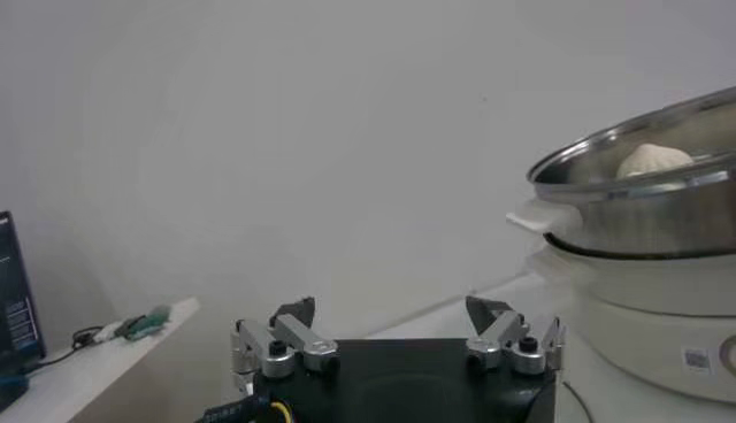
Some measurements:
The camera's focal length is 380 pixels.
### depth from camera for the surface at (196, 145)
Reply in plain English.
The camera depth at the surface at (196, 145) is 66.4 centimetres.

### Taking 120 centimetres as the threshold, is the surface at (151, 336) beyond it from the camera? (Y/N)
N

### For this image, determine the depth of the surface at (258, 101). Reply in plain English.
Along the camera's viewing axis, the surface at (258, 101) is 65.2 centimetres out.

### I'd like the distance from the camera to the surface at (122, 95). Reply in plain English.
The surface at (122, 95) has a depth from the camera of 65.2 centimetres.

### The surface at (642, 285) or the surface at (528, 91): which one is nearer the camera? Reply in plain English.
Between the surface at (642, 285) and the surface at (528, 91), the lens is nearest to the surface at (642, 285).

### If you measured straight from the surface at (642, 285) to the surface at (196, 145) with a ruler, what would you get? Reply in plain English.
Between the surface at (642, 285) and the surface at (196, 145), the distance is 66.8 centimetres.

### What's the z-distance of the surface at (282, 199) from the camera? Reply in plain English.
By my estimate, the surface at (282, 199) is 67.9 centimetres from the camera.

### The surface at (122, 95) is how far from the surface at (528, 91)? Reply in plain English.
The distance separating the surface at (528, 91) and the surface at (122, 95) is roughly 70.4 centimetres.

